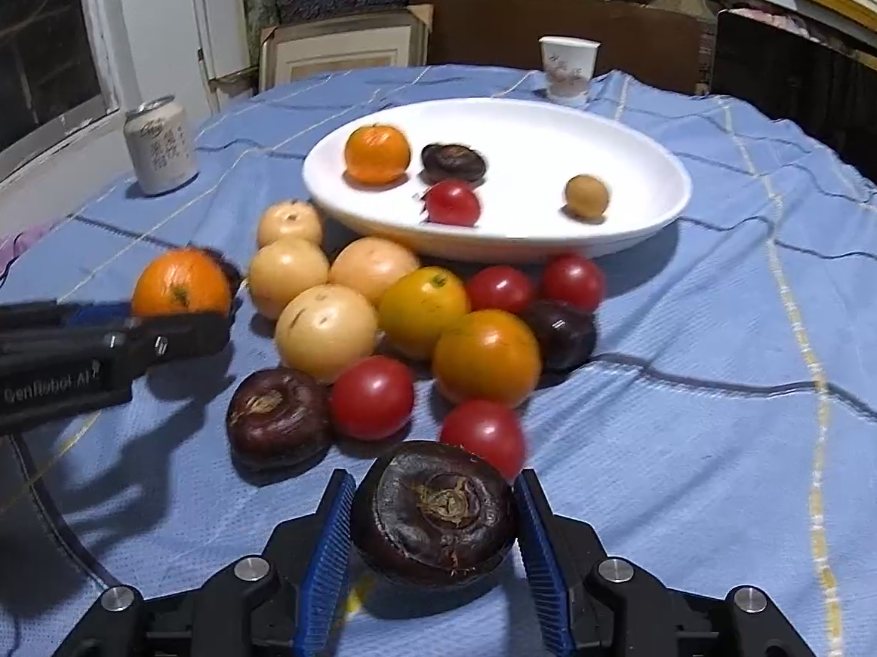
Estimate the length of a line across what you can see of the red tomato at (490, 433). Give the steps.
True span ≈ 2.8 cm
Edge pixels: (451, 411), (526, 454)
Apparent span = sqrt((526 - 451)^2 + (454 - 411)^2) = 86 px
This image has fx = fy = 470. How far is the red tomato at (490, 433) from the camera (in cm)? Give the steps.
Depth = focal length * true span / apparent span = 470 * 2.8 / 86 = 15.3 cm
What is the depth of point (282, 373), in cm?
16.9
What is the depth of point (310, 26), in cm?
126.9
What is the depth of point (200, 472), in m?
0.159
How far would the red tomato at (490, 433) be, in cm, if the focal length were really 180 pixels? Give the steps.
Depth = focal length * true span / apparent span = 180 * 2.8 / 86 = 5.9 cm
